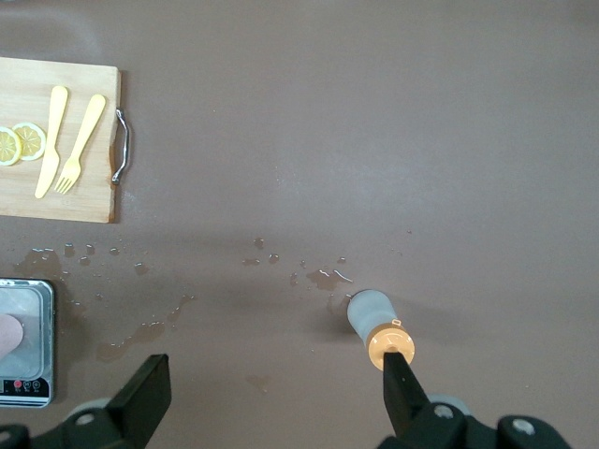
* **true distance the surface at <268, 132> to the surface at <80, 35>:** 0.33m
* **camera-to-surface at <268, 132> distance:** 0.56m
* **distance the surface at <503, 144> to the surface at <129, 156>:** 0.58m
